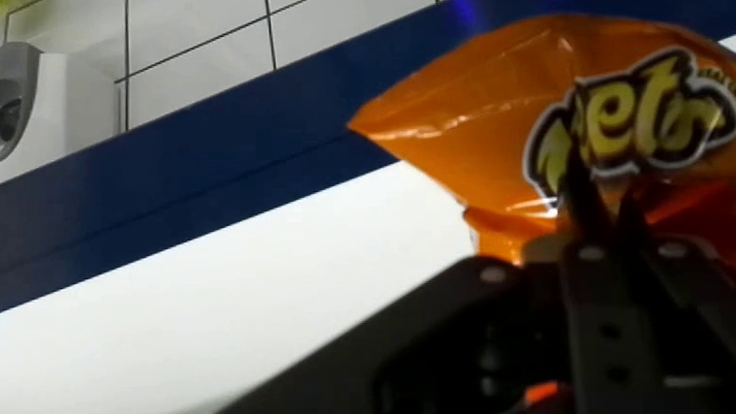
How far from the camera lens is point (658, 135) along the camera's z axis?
0.449ft

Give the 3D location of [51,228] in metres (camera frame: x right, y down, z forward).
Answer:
(-0.152, 0.009, 0.372)

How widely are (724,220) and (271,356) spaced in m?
0.402

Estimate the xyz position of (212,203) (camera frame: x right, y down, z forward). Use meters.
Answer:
(-0.069, -0.002, 0.334)

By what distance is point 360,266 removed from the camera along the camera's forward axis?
0.390 m

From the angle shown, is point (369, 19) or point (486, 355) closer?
point (486, 355)

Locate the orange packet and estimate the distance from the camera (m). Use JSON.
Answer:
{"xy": [602, 95], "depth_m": 0.137}

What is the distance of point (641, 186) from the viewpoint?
14.1 centimetres

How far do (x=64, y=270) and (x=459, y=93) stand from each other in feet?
0.885

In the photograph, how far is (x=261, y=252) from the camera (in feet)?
1.162

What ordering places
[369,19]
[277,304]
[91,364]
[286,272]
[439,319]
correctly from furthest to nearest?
[369,19]
[91,364]
[277,304]
[286,272]
[439,319]

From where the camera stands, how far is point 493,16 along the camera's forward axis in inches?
11.91

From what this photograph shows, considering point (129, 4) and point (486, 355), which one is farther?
point (129, 4)

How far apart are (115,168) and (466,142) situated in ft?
0.855

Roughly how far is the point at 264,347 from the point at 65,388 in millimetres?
125

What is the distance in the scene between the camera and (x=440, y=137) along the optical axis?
15.1 cm

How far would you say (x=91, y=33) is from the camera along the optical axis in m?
0.983

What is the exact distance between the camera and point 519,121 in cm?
14.4
